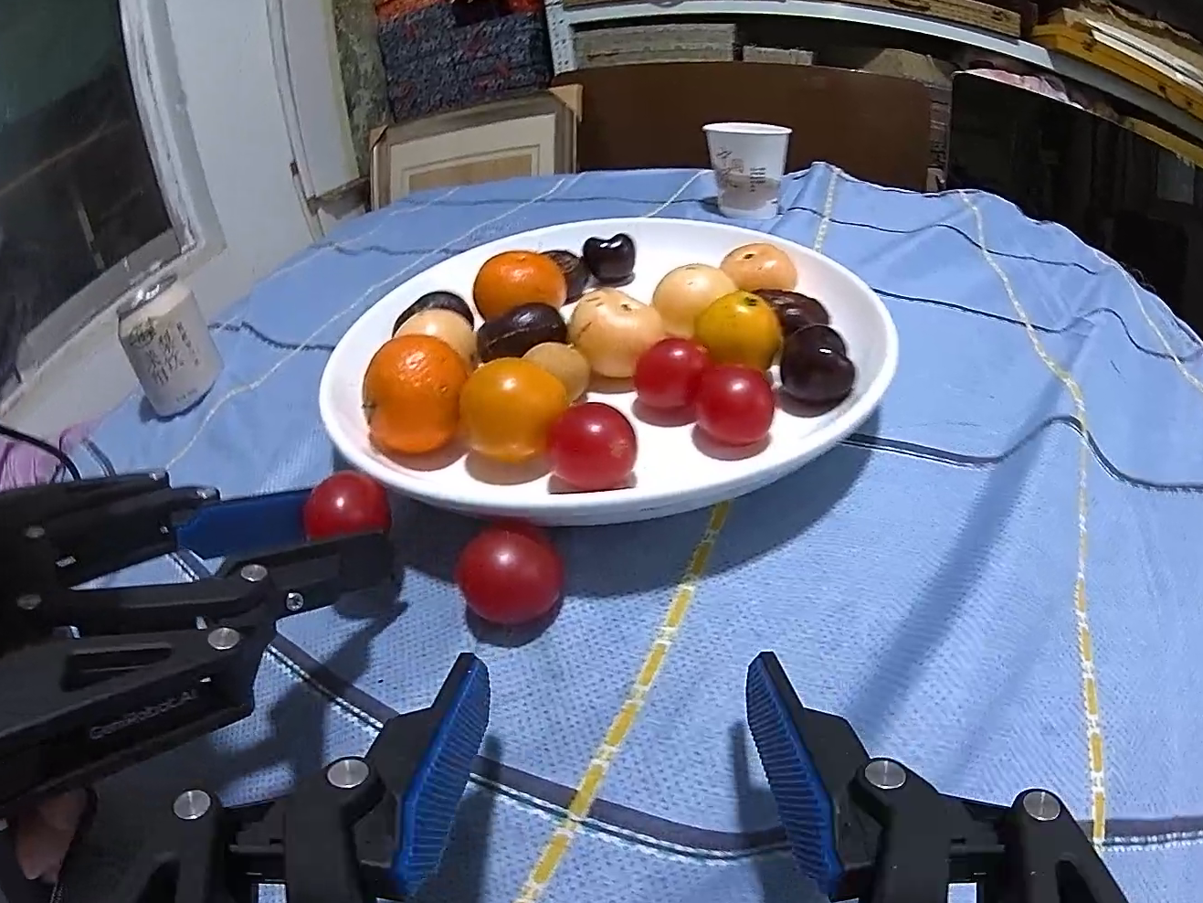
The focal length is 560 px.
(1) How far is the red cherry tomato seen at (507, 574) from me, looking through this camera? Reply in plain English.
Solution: In camera coordinates, the red cherry tomato seen at (507, 574) has a depth of 6.1 inches.
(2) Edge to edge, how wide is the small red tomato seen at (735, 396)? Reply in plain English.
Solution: The estimated width of the small red tomato seen at (735, 396) is 1.1 inches.
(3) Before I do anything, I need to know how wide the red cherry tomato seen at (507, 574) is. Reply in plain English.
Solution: Side to side, the width of the red cherry tomato seen at (507, 574) is about 1.2 inches.
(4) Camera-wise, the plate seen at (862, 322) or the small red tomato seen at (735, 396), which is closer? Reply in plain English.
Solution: Between the plate seen at (862, 322) and the small red tomato seen at (735, 396), the one closer to the camera is the small red tomato.
